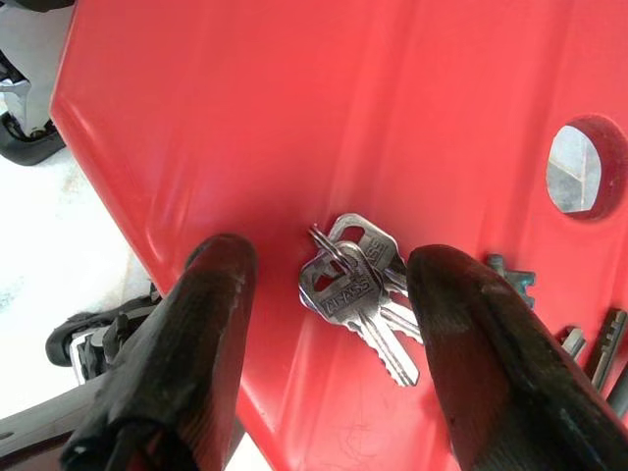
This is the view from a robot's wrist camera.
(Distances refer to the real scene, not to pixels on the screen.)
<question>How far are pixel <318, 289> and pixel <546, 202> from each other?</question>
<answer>Looks like 3 inches.</answer>
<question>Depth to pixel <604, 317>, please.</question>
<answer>Looks like 5 inches.</answer>
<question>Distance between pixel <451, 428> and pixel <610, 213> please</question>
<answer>Roughly 4 inches in a straight line.</answer>
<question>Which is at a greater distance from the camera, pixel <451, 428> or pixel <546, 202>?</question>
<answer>Farther: pixel <546, 202></answer>
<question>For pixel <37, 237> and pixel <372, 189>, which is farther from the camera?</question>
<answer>The farther one is pixel <37, 237>.</answer>
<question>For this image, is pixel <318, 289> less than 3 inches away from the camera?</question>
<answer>Nope.</answer>
